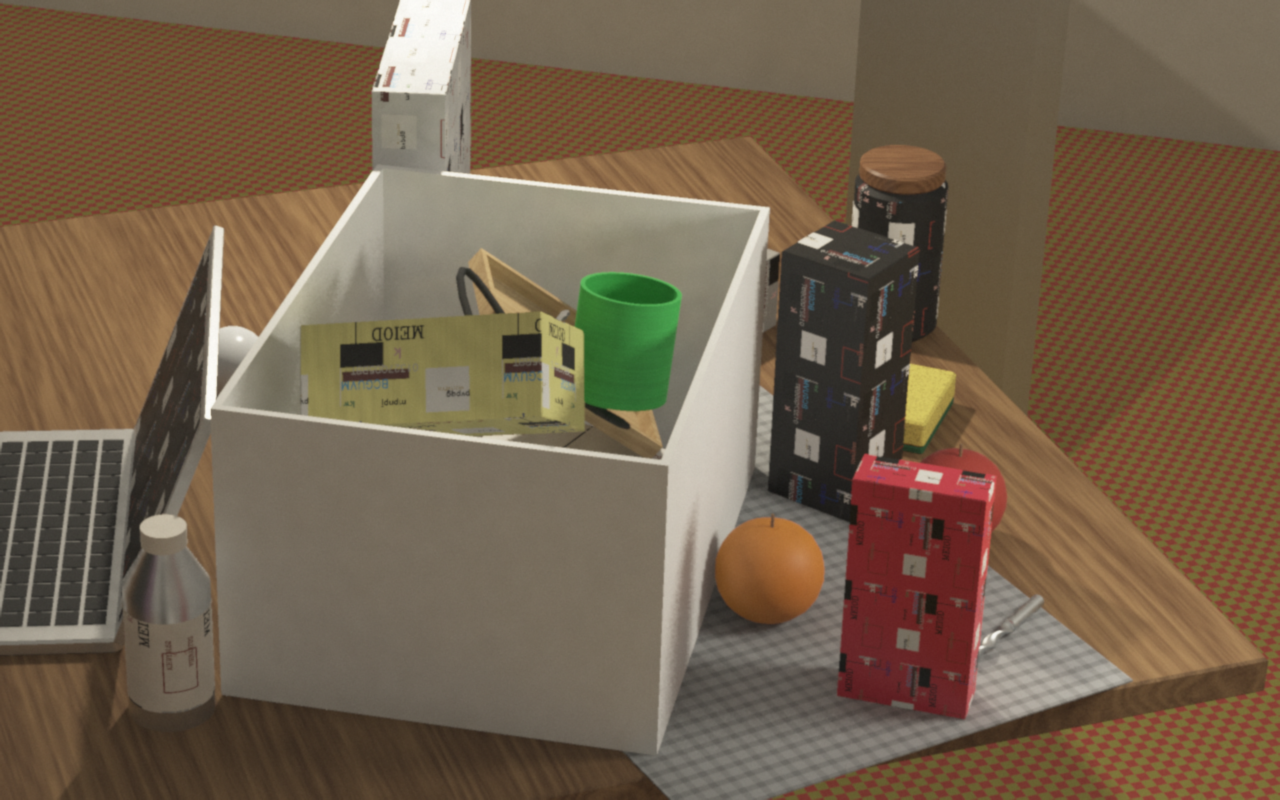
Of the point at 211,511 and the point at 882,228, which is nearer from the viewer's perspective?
the point at 211,511

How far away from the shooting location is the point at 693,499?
6.727 feet

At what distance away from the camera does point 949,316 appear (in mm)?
3960

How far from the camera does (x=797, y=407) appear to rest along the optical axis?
90.03 inches

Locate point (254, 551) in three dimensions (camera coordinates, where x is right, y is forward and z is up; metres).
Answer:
(-0.253, 2.012, -0.100)

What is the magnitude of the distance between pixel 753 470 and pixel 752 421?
5.8 cm

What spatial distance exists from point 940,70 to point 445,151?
1.650 meters

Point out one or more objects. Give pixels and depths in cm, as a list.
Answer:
- box (915, 585): 203.4 cm

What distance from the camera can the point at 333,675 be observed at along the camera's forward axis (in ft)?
6.710

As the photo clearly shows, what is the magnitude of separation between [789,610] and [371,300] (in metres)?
0.421

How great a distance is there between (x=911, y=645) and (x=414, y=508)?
13.83 inches

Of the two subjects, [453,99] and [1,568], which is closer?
[1,568]

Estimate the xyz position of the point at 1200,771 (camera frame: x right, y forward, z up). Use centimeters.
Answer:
(62.4, 341.2, -41.4)

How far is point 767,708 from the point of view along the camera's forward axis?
207.7 cm

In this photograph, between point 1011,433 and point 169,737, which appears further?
point 1011,433

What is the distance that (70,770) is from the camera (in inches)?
78.36

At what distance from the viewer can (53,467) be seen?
2312 mm

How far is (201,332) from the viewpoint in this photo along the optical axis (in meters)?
2.172
